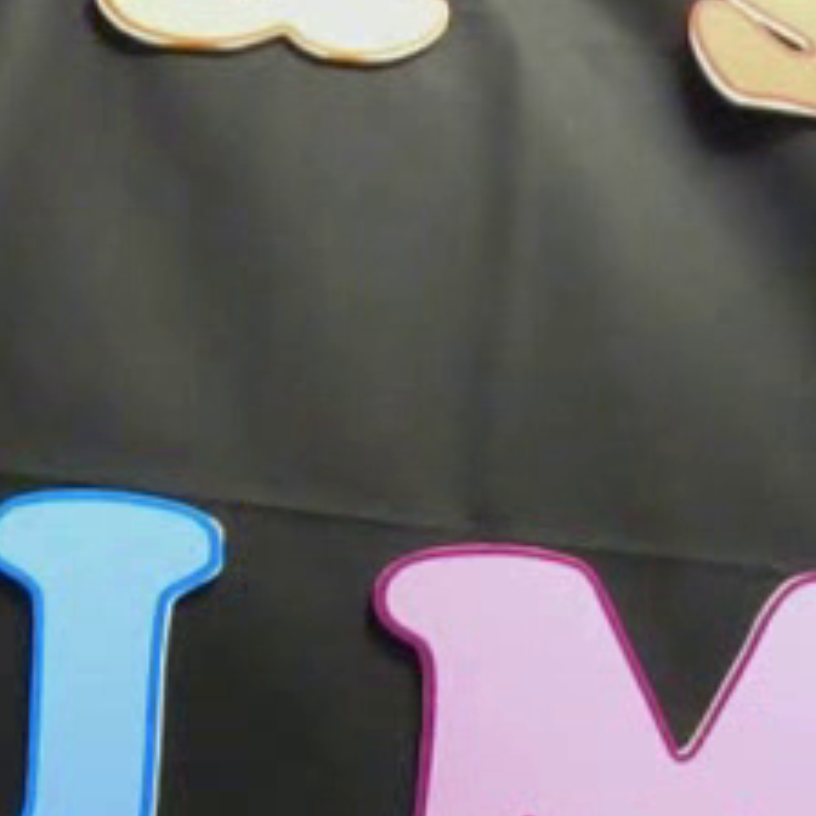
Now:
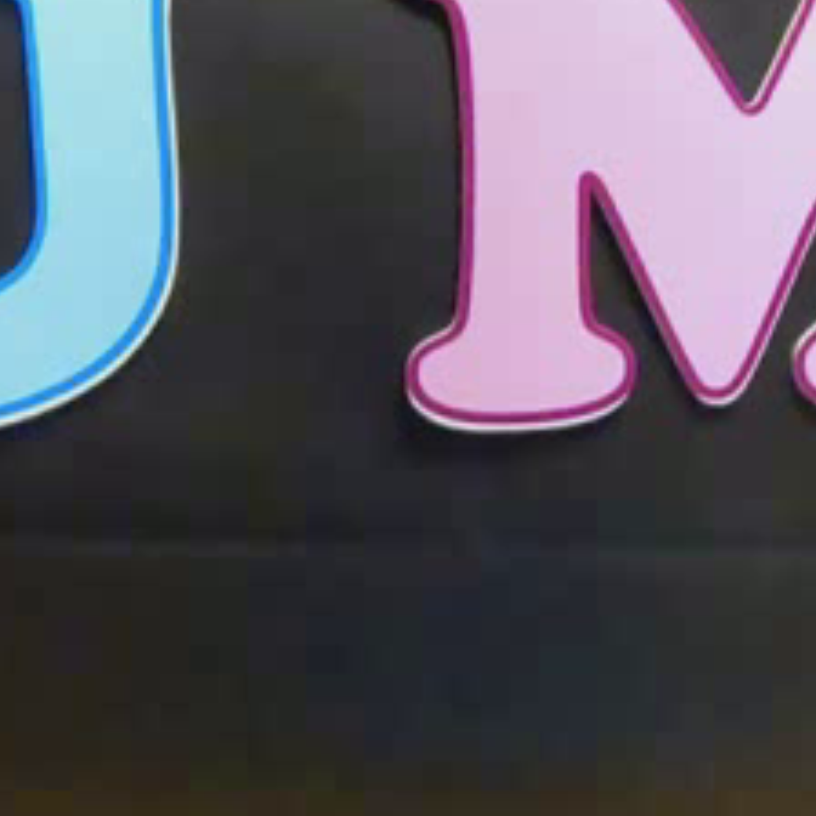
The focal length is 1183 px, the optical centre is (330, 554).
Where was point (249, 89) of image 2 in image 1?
[231, 712]
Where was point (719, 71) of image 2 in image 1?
[659, 718]
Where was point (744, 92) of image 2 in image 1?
[679, 740]
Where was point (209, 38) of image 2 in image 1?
[200, 659]
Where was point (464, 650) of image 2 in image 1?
out of view
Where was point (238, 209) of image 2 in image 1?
out of view
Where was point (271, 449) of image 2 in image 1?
out of view
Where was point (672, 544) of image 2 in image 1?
out of view
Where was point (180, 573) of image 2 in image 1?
out of view
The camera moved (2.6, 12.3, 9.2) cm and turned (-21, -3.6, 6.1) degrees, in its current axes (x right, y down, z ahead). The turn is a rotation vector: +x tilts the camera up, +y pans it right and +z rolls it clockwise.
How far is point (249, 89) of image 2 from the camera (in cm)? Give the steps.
Match in image 1: (231, 712)
Lens distortion: too large to triangulate
Depth by eye ≈ 54.7 cm
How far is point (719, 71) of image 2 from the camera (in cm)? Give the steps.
Match in image 1: (659, 718)
Lens distortion: too large to triangulate
Depth by eye ≈ 54.8 cm
